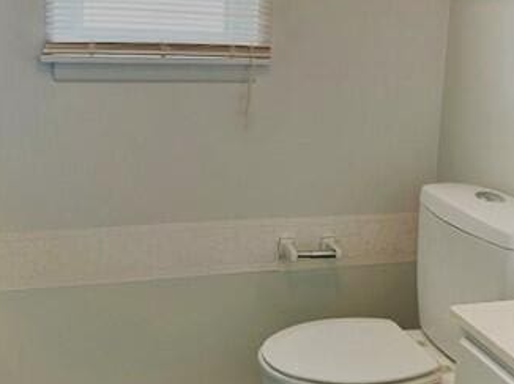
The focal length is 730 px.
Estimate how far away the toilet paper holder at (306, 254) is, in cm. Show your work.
Opposite edges: (277, 250), (339, 251)
True size: about 19.5 cm
Size in the image = sqrt((339 - 277)^2 + (251 - 250)^2) = 62 px
Depth = focal length * true size / size in the image = 730 * 19.5 / 62 = 229.6 cm
